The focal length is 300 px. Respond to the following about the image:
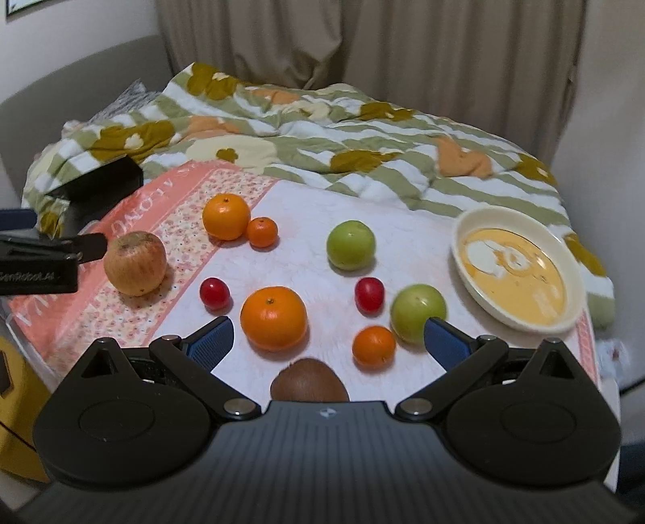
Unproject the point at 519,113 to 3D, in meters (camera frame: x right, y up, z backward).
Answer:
(0.944, 0.664, -1.144)

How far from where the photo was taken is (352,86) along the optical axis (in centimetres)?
133.9

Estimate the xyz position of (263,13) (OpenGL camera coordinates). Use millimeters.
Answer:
(-297, 1107, -1072)

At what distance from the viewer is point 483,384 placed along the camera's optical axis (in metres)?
0.067

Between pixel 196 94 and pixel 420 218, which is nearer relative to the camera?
pixel 420 218

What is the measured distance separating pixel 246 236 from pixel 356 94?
1105 millimetres

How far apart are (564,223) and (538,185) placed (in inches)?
8.00

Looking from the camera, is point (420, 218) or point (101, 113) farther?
point (101, 113)

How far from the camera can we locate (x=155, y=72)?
4.155 feet

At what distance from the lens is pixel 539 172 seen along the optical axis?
90.2 centimetres

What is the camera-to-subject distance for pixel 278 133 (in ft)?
3.269

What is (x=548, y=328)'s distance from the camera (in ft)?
0.770

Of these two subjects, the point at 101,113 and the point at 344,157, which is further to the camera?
the point at 101,113

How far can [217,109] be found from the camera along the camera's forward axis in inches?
38.99

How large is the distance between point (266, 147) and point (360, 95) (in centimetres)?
63.6

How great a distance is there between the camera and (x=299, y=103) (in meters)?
1.094

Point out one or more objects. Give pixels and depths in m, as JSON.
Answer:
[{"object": "brown kiwi", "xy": [309, 386], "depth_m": 0.199}, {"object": "small orange", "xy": [374, 347], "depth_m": 0.234}, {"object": "rumpled green-striped blanket", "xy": [315, 133], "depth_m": 0.928}, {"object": "cream oval dish", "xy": [468, 250], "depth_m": 0.350}, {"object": "white cloth", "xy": [306, 250], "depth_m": 0.347}]

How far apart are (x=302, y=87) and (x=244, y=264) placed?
1332 millimetres
